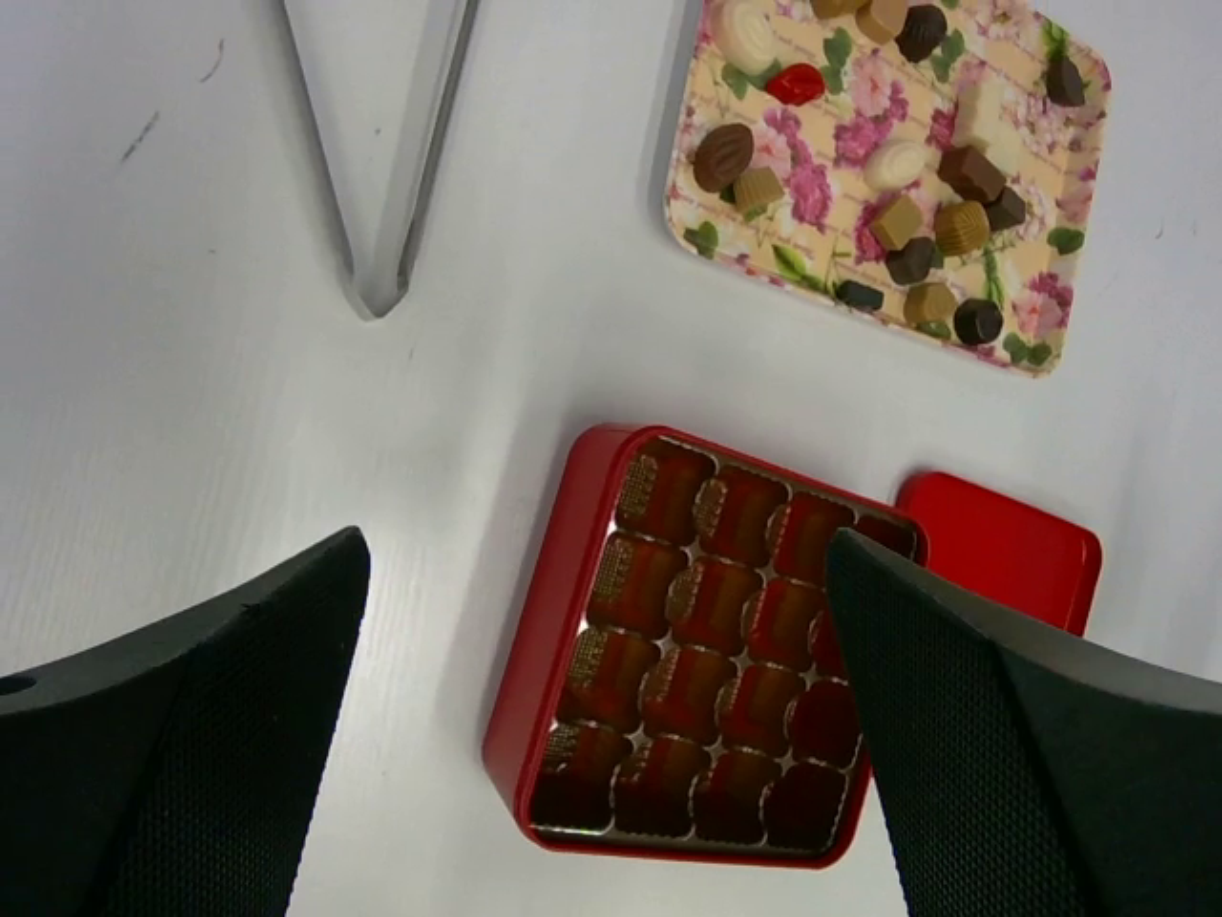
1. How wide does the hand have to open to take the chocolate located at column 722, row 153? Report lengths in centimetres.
I'd put it at 2.5 centimetres.
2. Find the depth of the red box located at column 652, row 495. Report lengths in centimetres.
Somewhere near 33.1 centimetres.
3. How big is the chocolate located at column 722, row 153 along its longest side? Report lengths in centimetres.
I'd guess 3.6 centimetres.
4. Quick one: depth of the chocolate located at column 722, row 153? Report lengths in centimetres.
I'd say 36.4 centimetres.
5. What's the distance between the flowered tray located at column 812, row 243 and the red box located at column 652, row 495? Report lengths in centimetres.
Approximately 17.8 centimetres.
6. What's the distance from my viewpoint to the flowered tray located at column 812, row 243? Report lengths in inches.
I'd say 16.0 inches.
